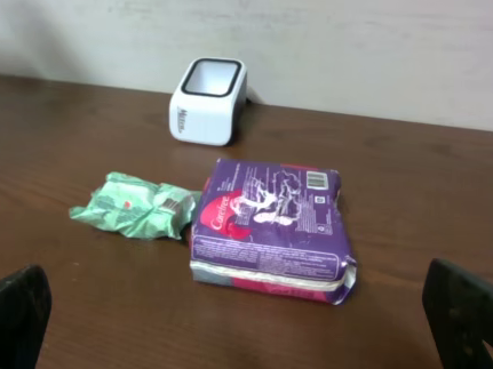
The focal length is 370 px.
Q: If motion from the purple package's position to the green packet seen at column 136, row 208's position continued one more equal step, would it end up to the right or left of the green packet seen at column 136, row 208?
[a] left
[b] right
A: [a] left
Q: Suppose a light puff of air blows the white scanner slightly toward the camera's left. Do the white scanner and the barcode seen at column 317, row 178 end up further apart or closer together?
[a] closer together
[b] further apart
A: [b] further apart
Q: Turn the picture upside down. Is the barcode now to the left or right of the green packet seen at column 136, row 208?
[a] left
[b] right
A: [a] left
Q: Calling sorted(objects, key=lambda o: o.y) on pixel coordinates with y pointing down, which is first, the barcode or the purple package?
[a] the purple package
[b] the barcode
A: [b] the barcode
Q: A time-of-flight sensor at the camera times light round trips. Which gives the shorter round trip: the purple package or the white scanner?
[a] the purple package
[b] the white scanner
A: [a] the purple package
